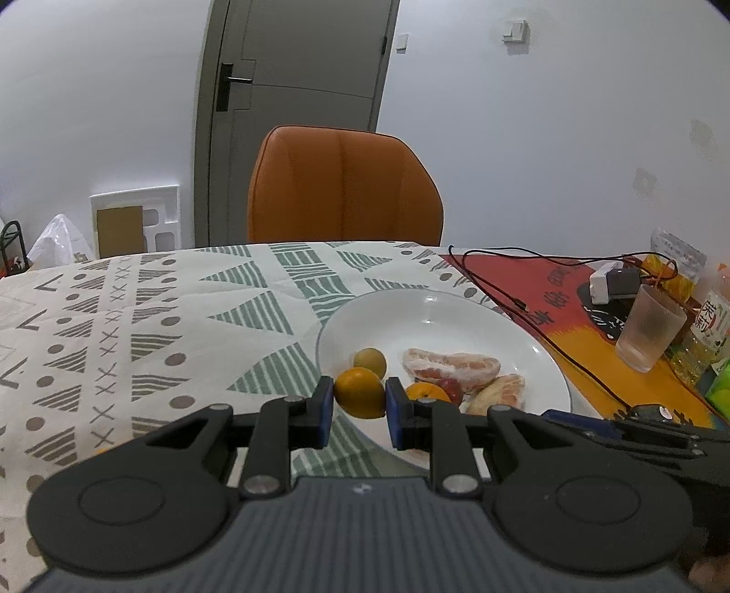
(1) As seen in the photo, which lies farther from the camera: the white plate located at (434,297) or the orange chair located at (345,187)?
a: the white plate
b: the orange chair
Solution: b
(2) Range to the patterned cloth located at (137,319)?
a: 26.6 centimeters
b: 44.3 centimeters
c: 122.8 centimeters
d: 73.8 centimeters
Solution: a
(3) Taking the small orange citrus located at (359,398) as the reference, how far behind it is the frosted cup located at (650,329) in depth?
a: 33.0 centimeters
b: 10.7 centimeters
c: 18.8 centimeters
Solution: c
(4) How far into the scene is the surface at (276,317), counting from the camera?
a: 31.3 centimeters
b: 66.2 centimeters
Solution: a
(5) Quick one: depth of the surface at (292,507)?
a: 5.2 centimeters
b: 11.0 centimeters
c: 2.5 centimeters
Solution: a
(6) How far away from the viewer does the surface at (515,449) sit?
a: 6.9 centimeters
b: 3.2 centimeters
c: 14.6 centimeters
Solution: a
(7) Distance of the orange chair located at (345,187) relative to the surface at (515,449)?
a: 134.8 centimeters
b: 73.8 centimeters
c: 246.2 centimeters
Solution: b
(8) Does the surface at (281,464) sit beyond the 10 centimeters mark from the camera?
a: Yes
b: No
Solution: b
